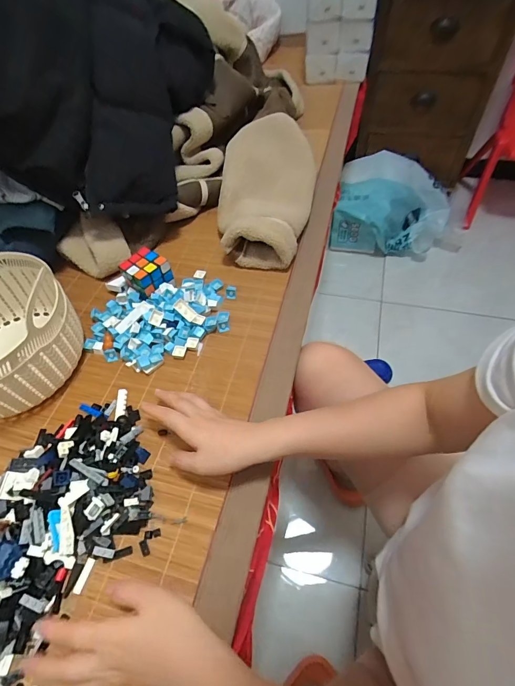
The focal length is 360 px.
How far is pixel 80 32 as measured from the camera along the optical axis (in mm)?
618

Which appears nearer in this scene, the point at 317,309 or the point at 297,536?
the point at 297,536

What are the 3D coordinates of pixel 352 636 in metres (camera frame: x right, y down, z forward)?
(0.190, 0.589, 0.729)

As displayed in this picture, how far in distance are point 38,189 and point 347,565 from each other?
93.9cm

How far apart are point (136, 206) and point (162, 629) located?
0.613 metres

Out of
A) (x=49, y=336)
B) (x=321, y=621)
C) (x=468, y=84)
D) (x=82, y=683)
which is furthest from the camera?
(x=468, y=84)

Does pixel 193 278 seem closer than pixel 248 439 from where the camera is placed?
No

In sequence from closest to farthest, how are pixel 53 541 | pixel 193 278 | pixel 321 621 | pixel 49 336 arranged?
pixel 53 541 → pixel 49 336 → pixel 193 278 → pixel 321 621

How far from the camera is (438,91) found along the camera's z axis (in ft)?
3.818

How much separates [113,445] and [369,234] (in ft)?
3.791

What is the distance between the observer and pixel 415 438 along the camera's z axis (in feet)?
1.306

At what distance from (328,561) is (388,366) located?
52.3cm

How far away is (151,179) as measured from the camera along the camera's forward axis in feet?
2.269

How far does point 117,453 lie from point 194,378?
14.2cm

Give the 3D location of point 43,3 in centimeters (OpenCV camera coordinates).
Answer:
(-33.8, -53.6, 57.4)

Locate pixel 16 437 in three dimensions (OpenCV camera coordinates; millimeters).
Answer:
(-329, 130, 497)

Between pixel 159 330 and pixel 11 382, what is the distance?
205mm

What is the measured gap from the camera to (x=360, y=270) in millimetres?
1324

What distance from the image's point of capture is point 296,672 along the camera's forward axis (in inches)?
26.45

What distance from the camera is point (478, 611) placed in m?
0.245

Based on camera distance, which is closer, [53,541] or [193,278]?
[53,541]

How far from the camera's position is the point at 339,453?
1.334ft

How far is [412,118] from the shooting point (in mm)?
1225
